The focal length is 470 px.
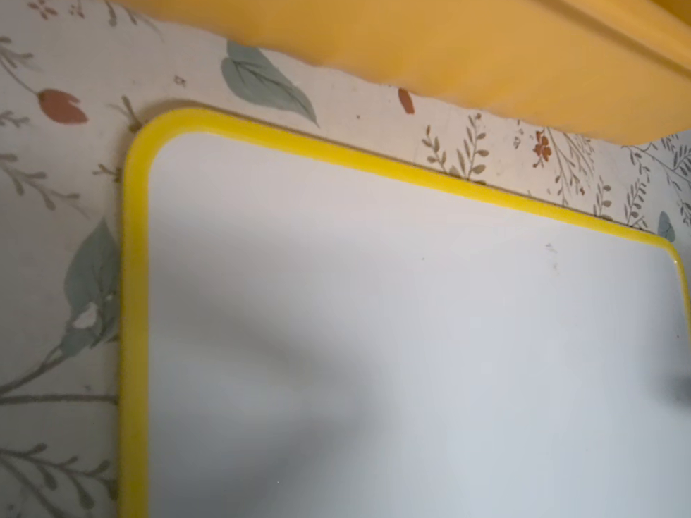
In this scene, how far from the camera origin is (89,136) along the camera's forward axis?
109mm

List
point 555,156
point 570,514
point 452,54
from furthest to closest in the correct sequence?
point 555,156 → point 570,514 → point 452,54

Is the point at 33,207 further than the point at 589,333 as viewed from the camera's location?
No

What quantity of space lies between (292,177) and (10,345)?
0.082 meters

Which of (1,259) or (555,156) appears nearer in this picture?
(1,259)

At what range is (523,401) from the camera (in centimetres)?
18.0

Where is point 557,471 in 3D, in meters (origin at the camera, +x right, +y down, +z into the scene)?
(0.082, 0.078, 0.183)

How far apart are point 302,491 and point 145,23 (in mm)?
120

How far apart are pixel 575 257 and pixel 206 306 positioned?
0.578 feet

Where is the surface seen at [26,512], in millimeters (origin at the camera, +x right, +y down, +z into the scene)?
(-62, 46, 84)

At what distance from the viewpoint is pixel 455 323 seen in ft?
0.550

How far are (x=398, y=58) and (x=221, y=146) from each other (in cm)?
5.8

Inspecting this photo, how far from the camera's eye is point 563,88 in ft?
0.582

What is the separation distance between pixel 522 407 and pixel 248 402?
0.366 ft

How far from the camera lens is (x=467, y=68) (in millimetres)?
157

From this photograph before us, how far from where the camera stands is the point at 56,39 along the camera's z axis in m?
0.110

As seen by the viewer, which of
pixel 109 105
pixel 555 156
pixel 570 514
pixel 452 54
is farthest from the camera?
pixel 555 156

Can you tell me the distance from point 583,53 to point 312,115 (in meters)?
0.081

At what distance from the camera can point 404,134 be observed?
0.571 ft

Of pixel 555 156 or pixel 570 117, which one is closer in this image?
pixel 570 117

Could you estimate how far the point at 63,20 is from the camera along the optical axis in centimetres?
11.2

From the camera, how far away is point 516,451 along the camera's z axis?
0.563 ft

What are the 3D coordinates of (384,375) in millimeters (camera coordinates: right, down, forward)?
(12, 34, 144)
